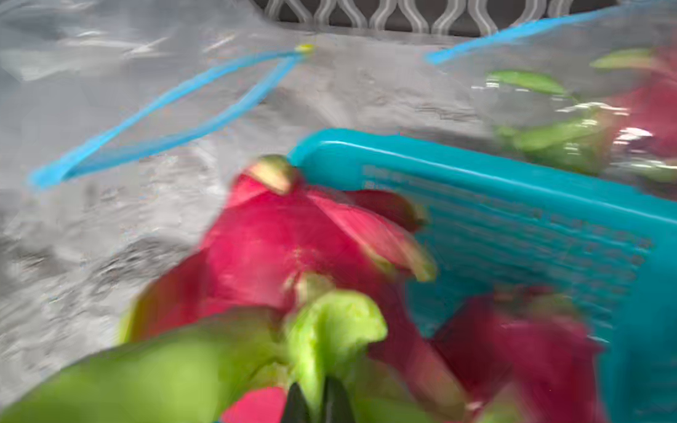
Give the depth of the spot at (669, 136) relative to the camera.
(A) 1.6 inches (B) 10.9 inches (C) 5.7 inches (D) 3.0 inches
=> B
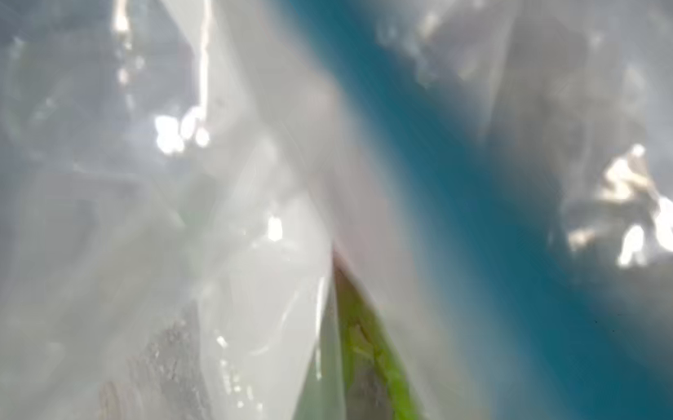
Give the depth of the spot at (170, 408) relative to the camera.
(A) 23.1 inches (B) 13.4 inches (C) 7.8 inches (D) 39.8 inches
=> C
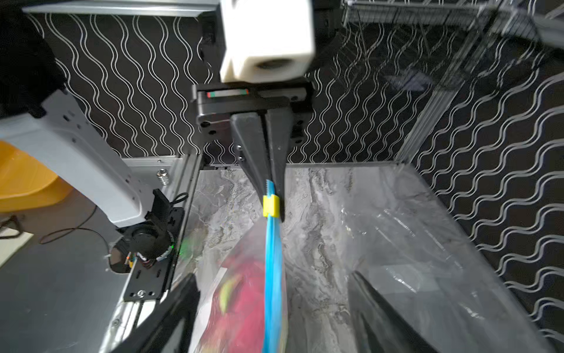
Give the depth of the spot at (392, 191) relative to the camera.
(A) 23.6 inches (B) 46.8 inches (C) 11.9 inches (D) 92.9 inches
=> A
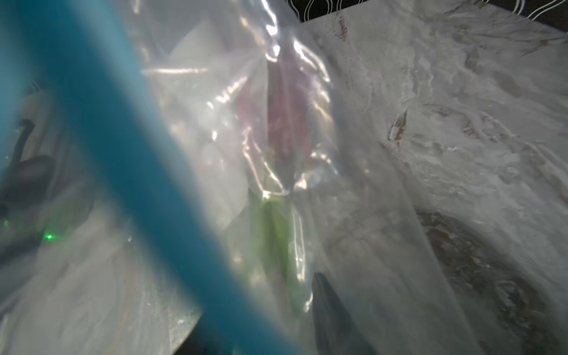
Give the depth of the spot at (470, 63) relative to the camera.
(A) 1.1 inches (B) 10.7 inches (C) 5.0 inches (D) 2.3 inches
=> B
